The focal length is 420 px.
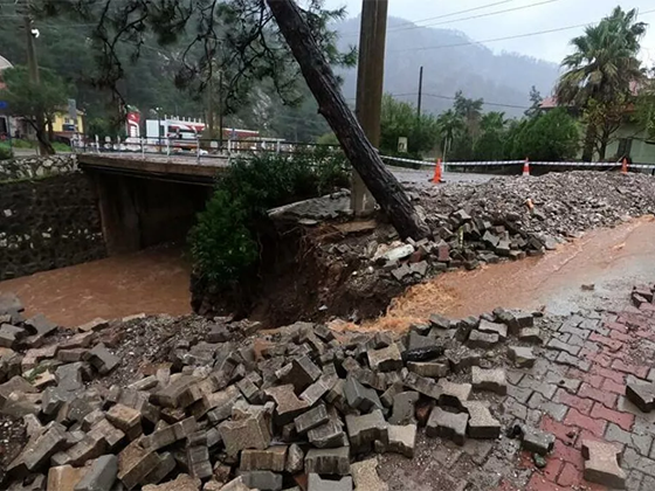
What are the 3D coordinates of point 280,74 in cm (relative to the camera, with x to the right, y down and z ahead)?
(-81, -296, 720)

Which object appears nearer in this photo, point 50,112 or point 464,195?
point 464,195

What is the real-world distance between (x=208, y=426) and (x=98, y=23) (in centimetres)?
663

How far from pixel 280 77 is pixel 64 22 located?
12.2ft

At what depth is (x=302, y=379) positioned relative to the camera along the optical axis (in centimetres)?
248

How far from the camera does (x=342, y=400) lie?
231 centimetres

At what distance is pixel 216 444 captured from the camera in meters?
2.13

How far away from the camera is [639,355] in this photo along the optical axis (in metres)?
2.93

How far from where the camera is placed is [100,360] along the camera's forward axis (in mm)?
3446

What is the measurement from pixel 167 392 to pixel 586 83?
72.1 ft

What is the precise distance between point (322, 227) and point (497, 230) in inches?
102

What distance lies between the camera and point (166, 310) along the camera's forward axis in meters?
10.5

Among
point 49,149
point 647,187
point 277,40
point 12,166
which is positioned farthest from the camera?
point 49,149

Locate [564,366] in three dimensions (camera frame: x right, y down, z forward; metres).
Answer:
(1.64, 0.84, 2.82)

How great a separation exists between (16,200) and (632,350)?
14.6 m

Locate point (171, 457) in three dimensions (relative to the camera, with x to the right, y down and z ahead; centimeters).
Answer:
(-77, 105, 208)

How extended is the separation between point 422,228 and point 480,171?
50.6ft

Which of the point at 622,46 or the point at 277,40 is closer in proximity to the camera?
the point at 277,40

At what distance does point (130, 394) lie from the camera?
2603 millimetres

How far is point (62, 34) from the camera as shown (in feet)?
107

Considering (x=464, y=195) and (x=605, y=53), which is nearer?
(x=464, y=195)

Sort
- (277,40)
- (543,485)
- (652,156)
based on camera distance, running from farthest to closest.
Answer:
(652,156) → (277,40) → (543,485)

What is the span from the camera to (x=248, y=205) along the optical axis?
766 centimetres
